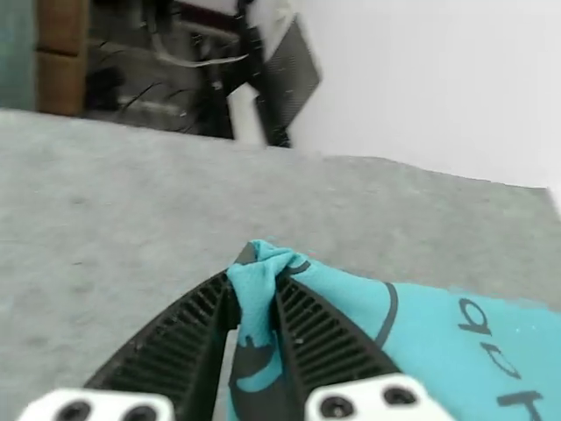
[request] depth from camera for pixel 458,282
[reply] ~39.7 cm
[request] Looking at this photo, what's the depth of pixel 320,313?
[reply] ~10.6 cm
[request] Along the viewing direction, how far away is pixel 184,171?
[reply] ~33.1 cm
